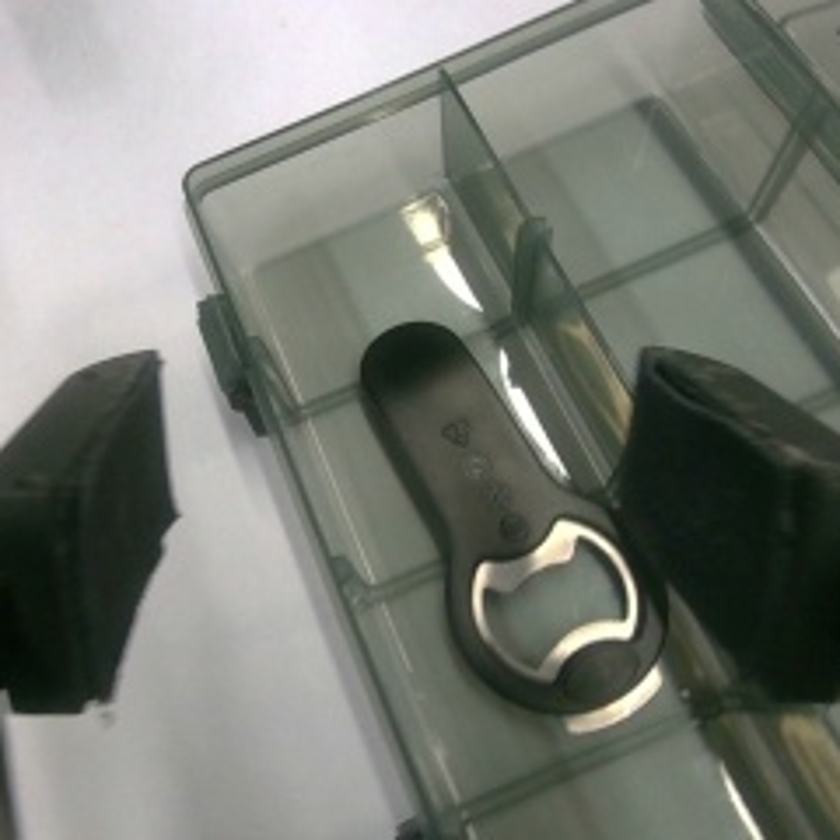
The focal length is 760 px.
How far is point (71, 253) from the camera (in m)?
0.224
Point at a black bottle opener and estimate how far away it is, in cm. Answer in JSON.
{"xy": [509, 523], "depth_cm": 16.8}
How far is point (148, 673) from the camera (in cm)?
17.8
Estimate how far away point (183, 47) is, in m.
0.246
